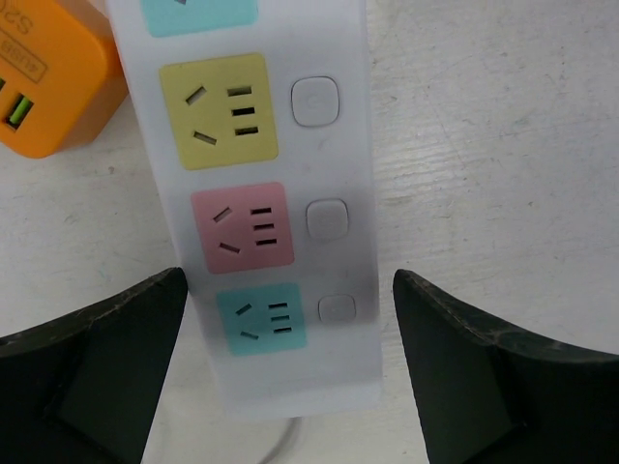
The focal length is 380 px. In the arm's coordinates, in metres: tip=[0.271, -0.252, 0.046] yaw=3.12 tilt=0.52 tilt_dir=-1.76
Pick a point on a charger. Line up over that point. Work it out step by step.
Charger: pixel (63, 86)
Going straight down, the gripper lands at: (288, 278)
Offset right in the image: about -0.070 m
Offset up in the image: about 0.072 m
Image right, in the arm's axes = (cos(yaw), sin(yaw)) = (cos(3.12), sin(3.12)) = (-1.000, 0.022)
Image up, in the arm's axes = (-sin(yaw), cos(yaw)) = (-0.022, -1.000)
Move = offset right * image right + offset up * image up = -0.070 * (-1.000, 0.022) + 0.072 * (-0.022, -1.000) = (0.068, -0.074) m
Target = tip + move = (0.271, -0.252) + (0.068, -0.074) = (0.339, -0.326) m
Length of the move = sqrt(0.068^2 + (-0.074)^2) = 0.100 m
Lined up to begin with (within 0.02 m)? 0.100 >= 0.02, so no
